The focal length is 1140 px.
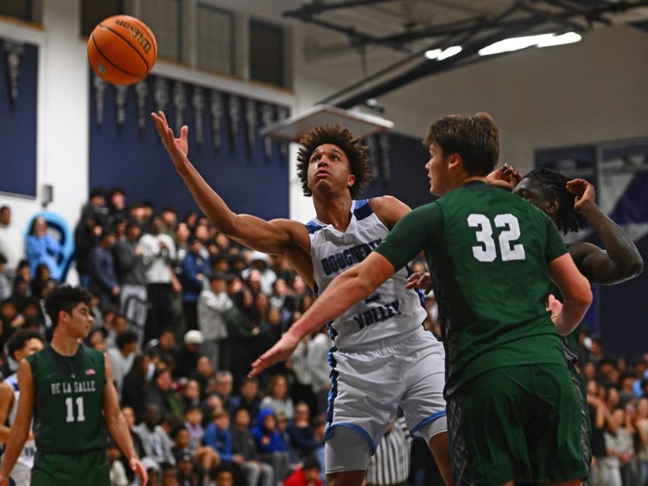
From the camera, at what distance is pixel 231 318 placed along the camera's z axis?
17.1m

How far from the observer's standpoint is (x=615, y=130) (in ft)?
98.0

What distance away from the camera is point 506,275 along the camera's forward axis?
4295 mm

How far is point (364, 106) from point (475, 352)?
72.2 ft

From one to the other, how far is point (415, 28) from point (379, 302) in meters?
20.6

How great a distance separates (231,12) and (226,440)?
12354mm

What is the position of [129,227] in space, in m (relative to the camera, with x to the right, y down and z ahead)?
(-3.02, -0.25, 17.68)

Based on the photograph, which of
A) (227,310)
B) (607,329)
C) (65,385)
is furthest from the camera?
(607,329)

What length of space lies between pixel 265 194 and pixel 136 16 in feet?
15.7

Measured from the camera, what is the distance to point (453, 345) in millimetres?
4354

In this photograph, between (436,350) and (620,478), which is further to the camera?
(620,478)

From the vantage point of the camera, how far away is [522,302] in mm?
4291

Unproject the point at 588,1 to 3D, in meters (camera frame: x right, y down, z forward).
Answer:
(5.32, -4.85, 22.85)

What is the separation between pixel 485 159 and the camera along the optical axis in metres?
4.50

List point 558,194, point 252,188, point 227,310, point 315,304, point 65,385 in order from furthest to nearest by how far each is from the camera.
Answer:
point 252,188 > point 227,310 > point 65,385 > point 558,194 > point 315,304

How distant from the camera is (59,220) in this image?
19090 millimetres

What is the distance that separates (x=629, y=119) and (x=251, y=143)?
36.0 ft

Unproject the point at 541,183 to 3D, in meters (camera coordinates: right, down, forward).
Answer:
(1.04, -0.28, 5.42)

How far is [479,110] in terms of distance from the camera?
29583 millimetres

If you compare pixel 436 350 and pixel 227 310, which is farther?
pixel 227 310

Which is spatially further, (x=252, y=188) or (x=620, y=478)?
(x=252, y=188)

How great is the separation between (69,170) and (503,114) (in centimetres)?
1451

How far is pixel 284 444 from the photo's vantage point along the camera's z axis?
15.3 m
